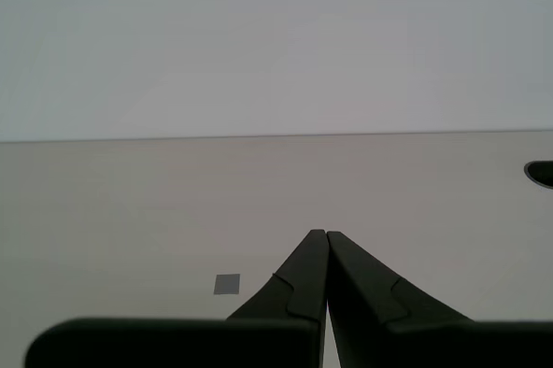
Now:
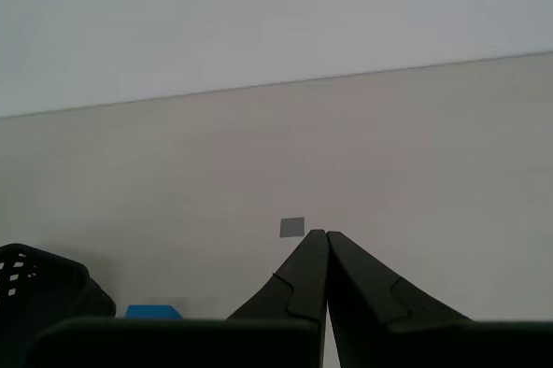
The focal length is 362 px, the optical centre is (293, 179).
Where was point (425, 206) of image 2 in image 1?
hidden
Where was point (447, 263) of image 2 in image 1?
hidden
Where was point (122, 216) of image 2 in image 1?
[52, 263]
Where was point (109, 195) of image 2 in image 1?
[39, 240]
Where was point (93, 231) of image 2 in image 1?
[15, 279]
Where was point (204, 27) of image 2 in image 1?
[161, 76]
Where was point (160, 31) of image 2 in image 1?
[115, 75]
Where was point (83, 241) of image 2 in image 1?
[1, 290]
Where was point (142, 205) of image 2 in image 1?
[76, 252]
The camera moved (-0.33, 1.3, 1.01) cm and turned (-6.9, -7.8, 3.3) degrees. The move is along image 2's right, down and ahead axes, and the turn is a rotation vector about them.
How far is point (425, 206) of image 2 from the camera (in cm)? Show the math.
Match in image 1: hidden, so can't triangulate
Depth ≈ 35.5 cm
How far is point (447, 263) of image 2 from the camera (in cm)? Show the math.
Match in image 1: hidden, so can't triangulate
Depth ≈ 31.5 cm
